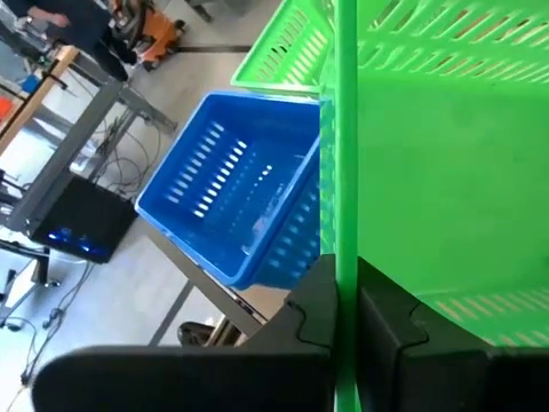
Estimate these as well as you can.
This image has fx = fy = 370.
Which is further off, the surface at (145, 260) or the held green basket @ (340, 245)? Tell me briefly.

the surface at (145, 260)

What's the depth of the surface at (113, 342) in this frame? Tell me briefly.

Close to 228cm.

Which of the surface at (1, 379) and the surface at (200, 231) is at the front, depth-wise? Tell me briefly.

That's the surface at (200, 231).

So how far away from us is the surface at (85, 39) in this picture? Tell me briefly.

Somewhere near 337cm.

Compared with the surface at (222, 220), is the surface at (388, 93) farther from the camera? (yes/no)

no

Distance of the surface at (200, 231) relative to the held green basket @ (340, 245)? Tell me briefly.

roughly 23cm

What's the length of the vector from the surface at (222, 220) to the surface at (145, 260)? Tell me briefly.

Approximately 231cm.

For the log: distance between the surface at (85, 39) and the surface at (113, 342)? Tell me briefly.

Approximately 259cm.

